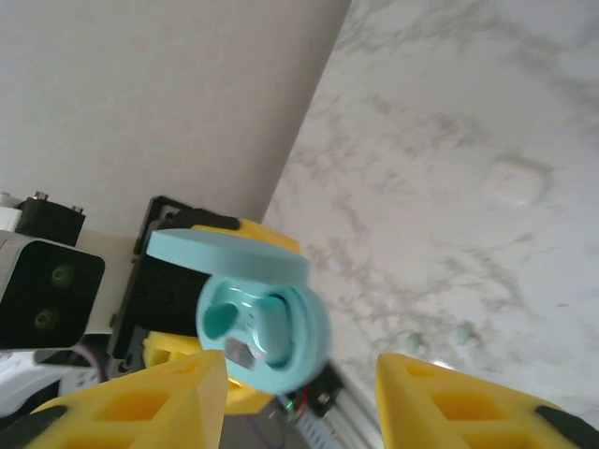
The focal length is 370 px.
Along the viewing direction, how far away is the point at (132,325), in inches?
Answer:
6.7
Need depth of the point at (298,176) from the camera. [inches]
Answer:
27.5
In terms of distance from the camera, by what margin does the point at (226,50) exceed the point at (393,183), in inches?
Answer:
5.1
